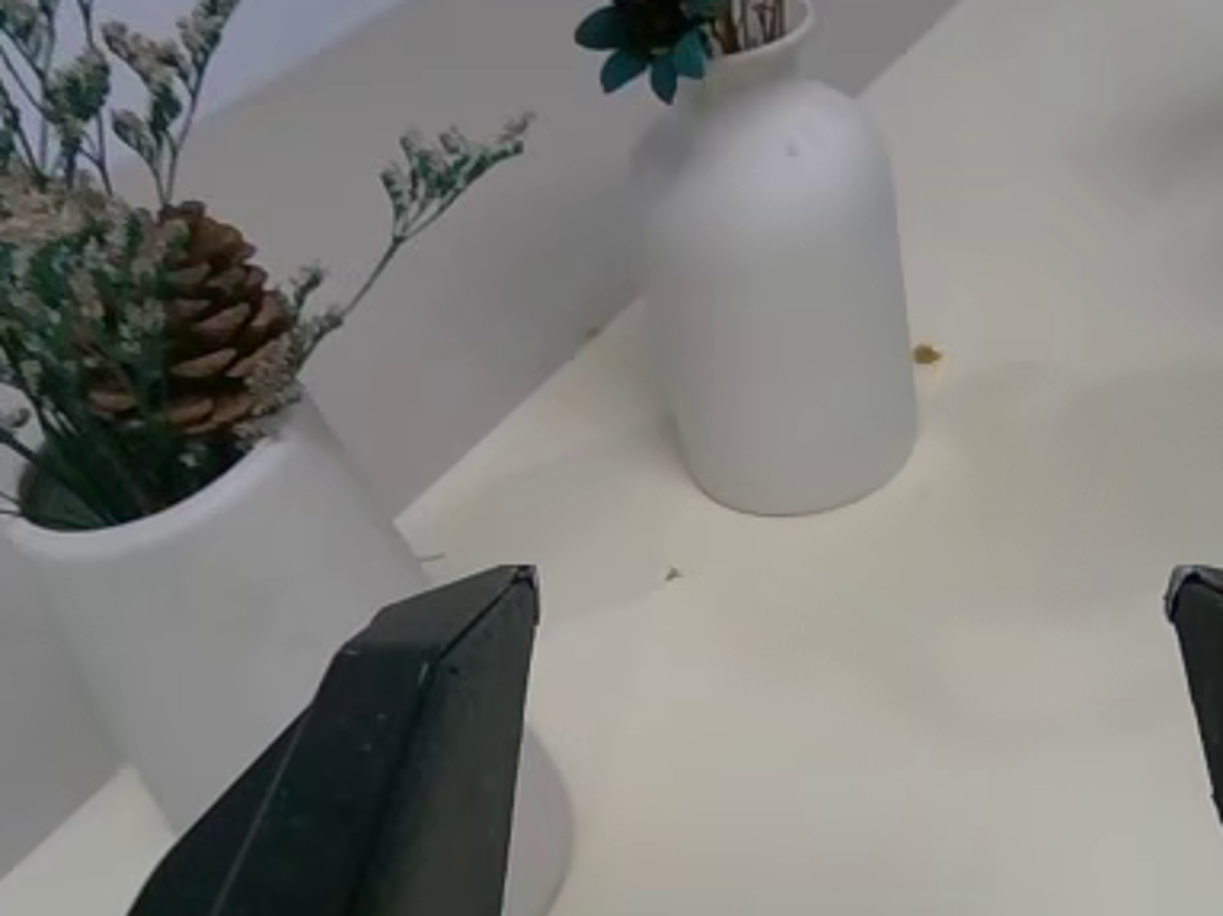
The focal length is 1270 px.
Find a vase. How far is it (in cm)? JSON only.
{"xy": [767, 196], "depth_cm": 31.4}
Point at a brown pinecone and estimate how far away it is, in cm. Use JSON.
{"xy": [228, 323], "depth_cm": 20.0}
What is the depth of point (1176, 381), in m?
0.392
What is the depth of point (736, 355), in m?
0.342
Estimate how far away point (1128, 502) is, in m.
0.358
